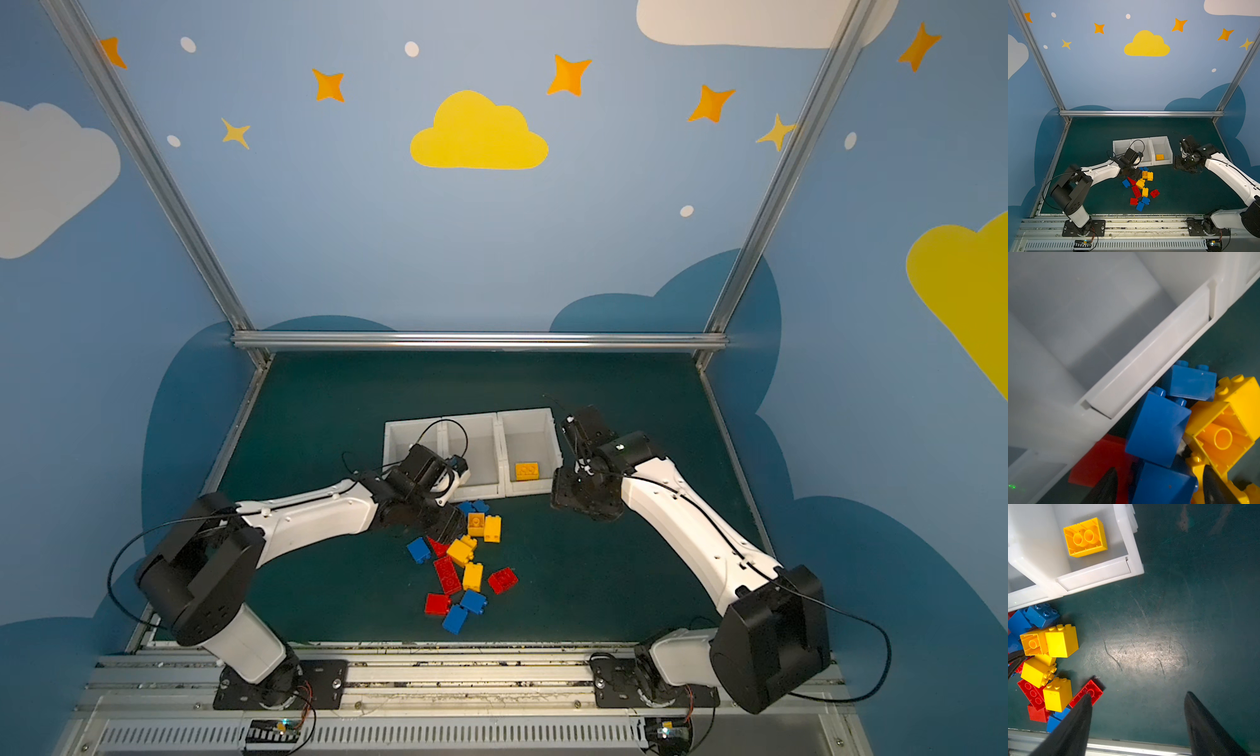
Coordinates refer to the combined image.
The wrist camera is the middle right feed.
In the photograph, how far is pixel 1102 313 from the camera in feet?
0.393

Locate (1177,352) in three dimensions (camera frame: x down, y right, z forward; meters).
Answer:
(-0.015, 0.027, 0.084)

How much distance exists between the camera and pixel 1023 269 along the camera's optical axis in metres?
0.120

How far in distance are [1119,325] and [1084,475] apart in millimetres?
105

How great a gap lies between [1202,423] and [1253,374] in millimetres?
87

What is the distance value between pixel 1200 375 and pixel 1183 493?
74 mm

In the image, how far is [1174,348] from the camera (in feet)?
0.267

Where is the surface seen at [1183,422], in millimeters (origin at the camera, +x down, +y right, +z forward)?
(28, 33, 88)

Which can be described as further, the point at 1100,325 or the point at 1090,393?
the point at 1100,325

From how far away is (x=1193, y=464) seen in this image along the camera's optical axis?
0.096m

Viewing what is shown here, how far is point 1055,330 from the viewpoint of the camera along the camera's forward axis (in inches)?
4.65

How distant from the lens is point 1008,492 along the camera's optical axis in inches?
2.86

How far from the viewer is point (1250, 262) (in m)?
0.076

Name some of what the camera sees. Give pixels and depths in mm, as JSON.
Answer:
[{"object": "blue lego", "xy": [1163, 483], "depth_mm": 85}]

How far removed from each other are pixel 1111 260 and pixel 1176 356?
3.67 inches

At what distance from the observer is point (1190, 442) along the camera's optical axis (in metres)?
0.095

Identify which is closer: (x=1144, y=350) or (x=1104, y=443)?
(x=1144, y=350)
